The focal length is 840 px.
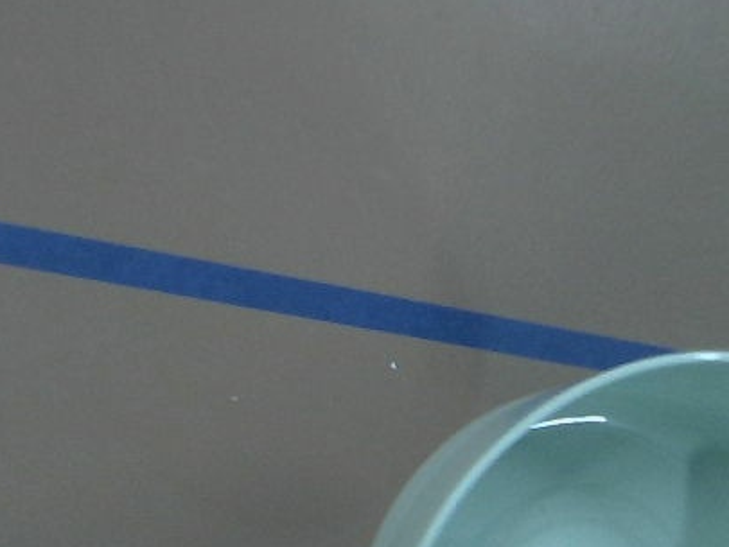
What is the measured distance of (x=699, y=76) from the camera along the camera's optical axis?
0.247m

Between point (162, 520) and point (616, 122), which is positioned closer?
point (162, 520)

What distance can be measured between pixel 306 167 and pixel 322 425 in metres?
0.068

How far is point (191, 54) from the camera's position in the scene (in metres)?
0.204

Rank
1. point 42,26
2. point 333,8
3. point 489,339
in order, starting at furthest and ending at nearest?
point 489,339
point 333,8
point 42,26

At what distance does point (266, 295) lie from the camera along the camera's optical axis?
0.214 meters

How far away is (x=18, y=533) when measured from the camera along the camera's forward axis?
0.200 metres

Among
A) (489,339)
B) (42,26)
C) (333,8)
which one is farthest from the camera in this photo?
(489,339)

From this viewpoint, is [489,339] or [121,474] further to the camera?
[489,339]

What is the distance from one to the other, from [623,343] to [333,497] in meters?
0.094

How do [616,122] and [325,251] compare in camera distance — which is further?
[616,122]

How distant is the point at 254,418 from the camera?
215 millimetres

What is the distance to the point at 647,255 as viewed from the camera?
24.6 cm

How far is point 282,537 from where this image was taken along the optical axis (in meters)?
0.220

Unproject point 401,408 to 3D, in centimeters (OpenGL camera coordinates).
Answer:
(1.0, -3.6, -22.7)

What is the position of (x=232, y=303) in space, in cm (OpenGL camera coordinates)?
(-3.4, -0.8, -21.1)

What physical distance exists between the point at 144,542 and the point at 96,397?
0.128 ft

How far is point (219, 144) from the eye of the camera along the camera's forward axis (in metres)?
0.207

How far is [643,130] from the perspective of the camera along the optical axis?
0.243 metres

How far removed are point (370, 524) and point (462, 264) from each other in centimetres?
7.3

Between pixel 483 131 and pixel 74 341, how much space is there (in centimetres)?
12.0

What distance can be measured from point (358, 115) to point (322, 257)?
3.8 cm

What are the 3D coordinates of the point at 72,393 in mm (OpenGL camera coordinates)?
(-71, -29, -201)
